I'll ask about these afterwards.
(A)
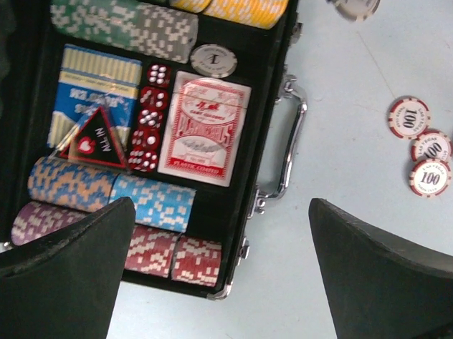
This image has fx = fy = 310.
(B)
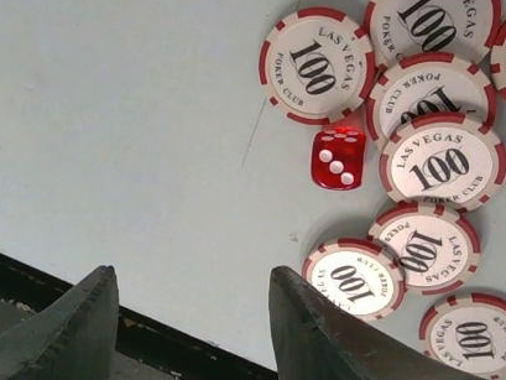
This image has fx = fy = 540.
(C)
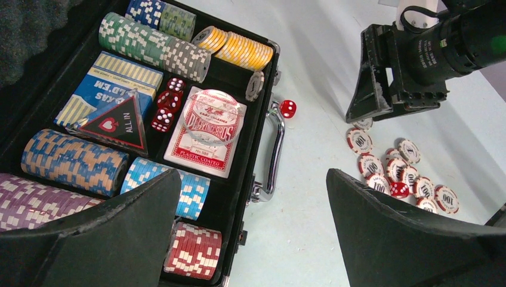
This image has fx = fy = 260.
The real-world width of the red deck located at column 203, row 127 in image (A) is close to six centimetres.
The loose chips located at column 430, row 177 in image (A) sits thirty centimetres from the camera.
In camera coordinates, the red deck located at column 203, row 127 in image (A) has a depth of twenty-seven centimetres.
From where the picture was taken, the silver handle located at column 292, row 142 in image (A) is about twenty-nine centimetres away.
